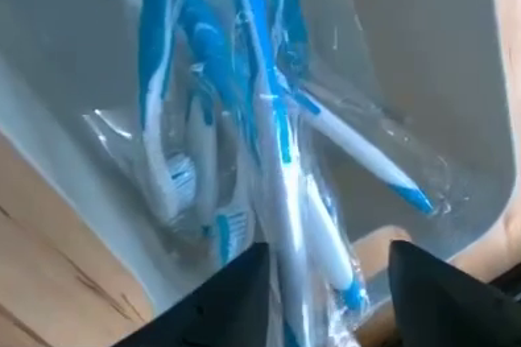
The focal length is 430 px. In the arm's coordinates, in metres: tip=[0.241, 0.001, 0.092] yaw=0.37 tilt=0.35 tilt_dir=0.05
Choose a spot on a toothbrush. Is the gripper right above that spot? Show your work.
Toothbrush: at (271, 118)
Going straight down, the gripper lands at: (301, 204)
Error right in the image ≈ -0.008 m
Error up in the image ≈ 0.028 m
Image right, in the arm's axes = (cos(yaw), sin(yaw)) = (cos(0.37), sin(0.37)) = (0.932, 0.362)
Image up, in the arm's axes = (-sin(yaw), cos(yaw)) = (-0.362, 0.932)
Move = error right × image right + error up × image up = -0.008 × (0.932, 0.362) + 0.028 × (-0.362, 0.932) = (-0.018, 0.023) m
Goal = tip + move = (0.241, 0.001) + (-0.018, 0.023) = (0.223, 0.024) m
Length of the move = √((-0.018)² + 0.023²) = 0.029 m
Lined up (within 0.02 m)? 0.029 ≥ 0.02, so no
